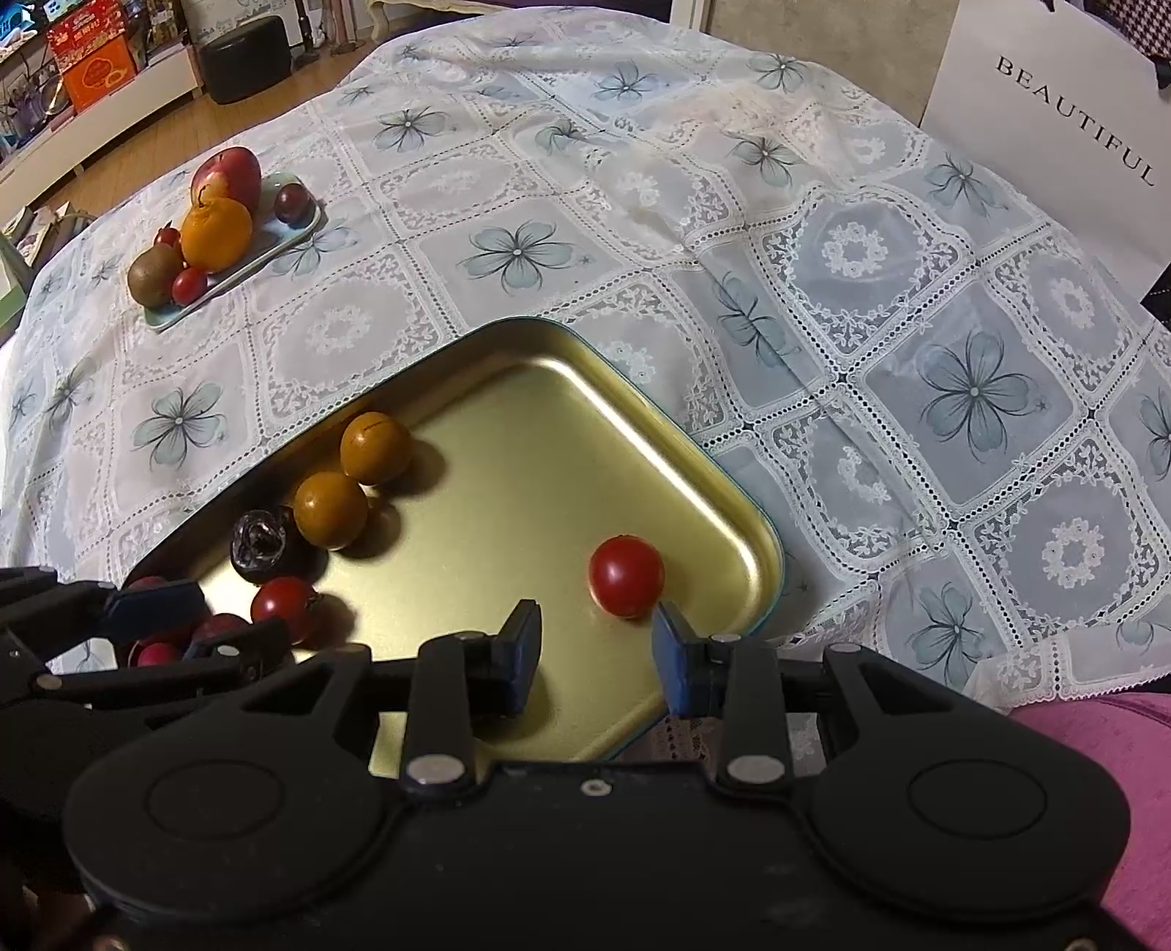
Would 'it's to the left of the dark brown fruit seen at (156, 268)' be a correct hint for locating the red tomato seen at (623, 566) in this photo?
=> No.
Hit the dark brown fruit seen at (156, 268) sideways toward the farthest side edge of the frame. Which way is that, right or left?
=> Right.
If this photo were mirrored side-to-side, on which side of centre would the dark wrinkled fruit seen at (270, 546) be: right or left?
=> Right.
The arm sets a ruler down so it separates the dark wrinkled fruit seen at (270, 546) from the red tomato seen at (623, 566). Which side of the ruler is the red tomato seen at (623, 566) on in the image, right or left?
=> Right.
